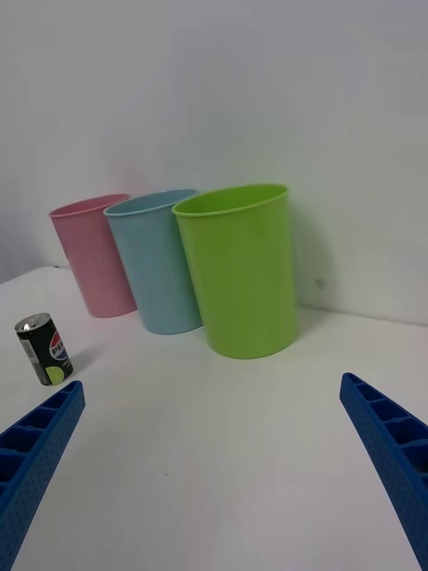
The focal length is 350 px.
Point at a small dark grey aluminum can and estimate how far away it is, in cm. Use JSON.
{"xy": [44, 347], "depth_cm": 51.8}
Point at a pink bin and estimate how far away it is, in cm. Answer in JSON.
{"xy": [94, 253], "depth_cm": 65.9}
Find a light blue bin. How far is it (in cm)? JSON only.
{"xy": [160, 260], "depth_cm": 55.3}
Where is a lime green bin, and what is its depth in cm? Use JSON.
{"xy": [241, 268], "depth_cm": 45.0}
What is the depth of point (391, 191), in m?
0.456
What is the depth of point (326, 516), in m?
0.298
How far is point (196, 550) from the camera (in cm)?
29.3
